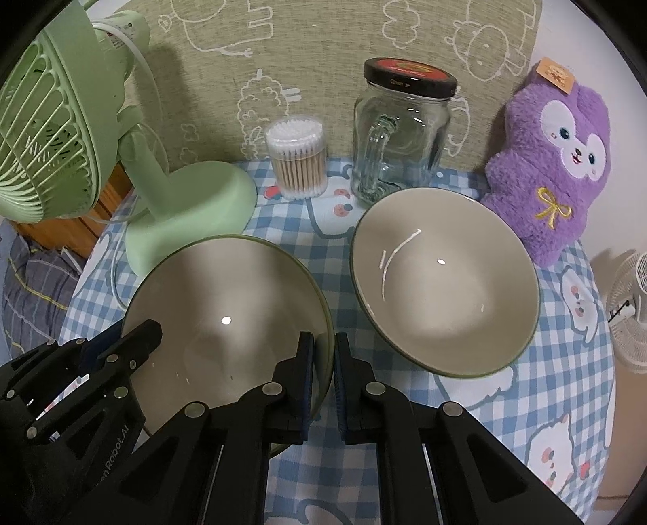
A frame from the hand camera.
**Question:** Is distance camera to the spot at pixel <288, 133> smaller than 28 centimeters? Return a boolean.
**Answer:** True

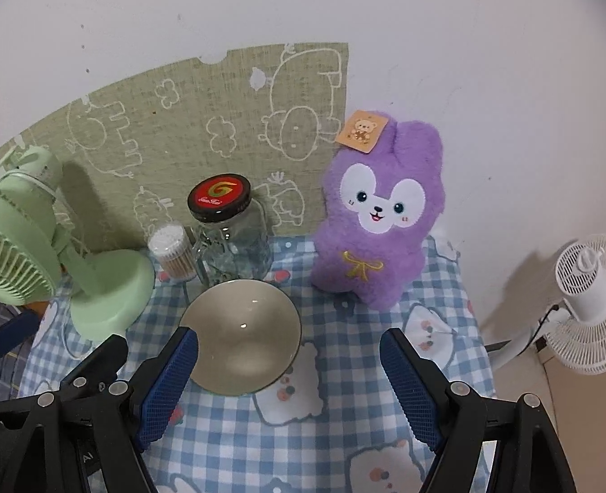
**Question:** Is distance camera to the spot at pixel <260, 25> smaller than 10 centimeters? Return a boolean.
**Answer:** False

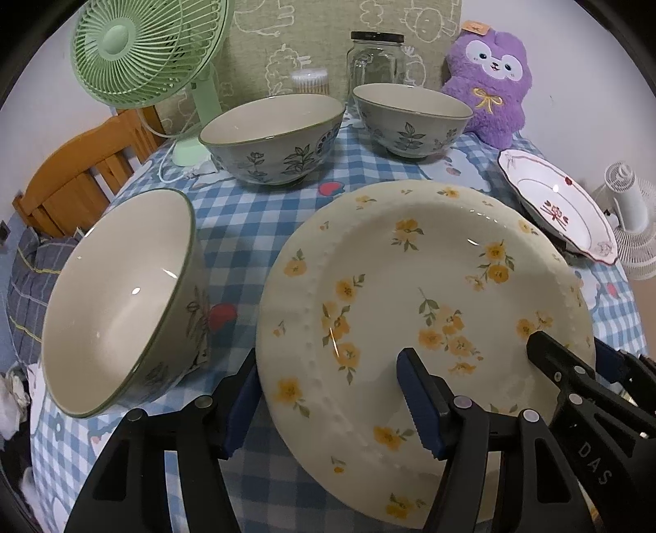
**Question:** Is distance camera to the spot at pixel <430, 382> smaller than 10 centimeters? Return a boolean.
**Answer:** True

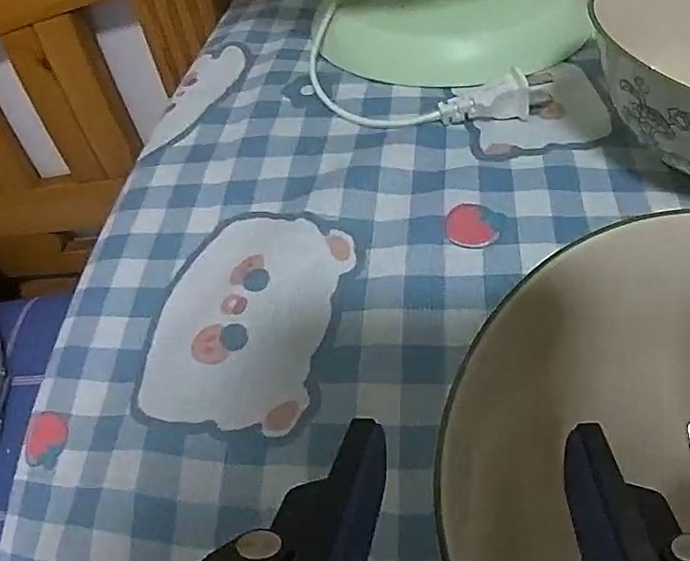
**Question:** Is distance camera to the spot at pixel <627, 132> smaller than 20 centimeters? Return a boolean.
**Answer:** False

